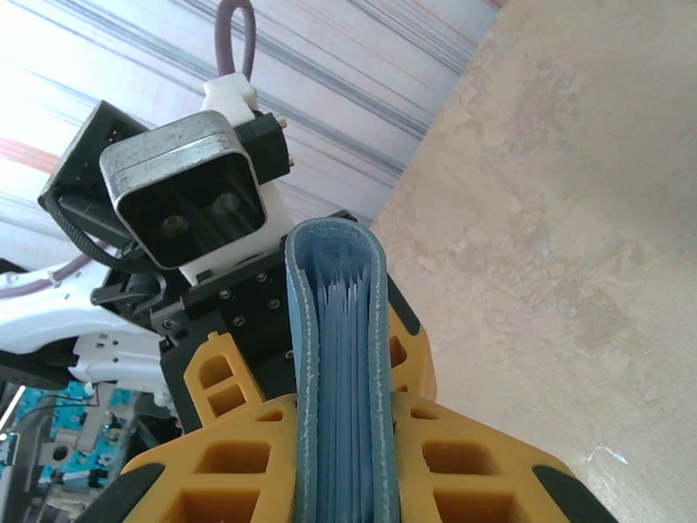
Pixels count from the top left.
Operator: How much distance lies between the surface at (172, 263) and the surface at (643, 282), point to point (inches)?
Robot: 12.1 inches.
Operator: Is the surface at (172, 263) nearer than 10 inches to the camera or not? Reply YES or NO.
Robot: YES.
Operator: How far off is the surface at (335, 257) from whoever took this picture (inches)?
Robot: 3.7 inches.
